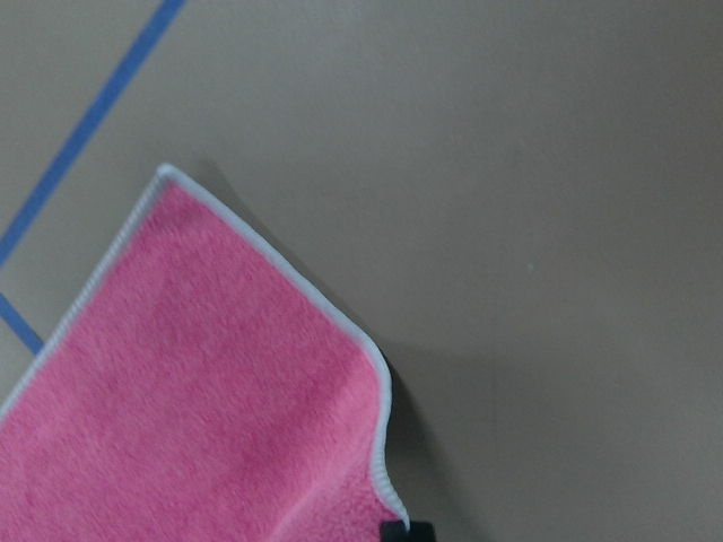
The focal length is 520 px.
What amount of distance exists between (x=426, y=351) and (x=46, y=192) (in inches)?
8.41

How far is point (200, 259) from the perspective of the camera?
255 millimetres

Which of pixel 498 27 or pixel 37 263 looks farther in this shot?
pixel 37 263

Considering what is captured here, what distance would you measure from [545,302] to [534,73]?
0.095 meters

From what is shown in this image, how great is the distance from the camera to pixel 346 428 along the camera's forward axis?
0.237m

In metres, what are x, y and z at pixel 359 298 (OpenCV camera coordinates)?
(-0.001, 0.014, 0.239)

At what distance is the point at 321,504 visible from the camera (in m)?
0.196

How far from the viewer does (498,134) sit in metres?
0.220

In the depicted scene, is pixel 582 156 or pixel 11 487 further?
pixel 11 487

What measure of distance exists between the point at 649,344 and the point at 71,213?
28.2cm

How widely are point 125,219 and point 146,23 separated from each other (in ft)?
0.316

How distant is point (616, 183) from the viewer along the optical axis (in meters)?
0.211

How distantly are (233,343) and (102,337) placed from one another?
7.5cm

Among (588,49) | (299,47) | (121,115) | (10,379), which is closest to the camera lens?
(588,49)

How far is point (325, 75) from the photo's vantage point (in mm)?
234

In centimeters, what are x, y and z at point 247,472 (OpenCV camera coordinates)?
(-5.6, 10.0, 25.5)

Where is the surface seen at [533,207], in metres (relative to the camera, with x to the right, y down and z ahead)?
(0.072, -0.026, 0.219)

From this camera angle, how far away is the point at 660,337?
0.695 ft

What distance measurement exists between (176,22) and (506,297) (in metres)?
0.201

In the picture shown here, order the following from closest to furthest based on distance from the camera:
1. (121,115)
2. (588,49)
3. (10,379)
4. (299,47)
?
(588,49), (299,47), (121,115), (10,379)

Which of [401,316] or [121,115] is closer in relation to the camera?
[401,316]

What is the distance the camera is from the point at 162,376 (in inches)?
10.35

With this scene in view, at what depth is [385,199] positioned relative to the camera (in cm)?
23.3
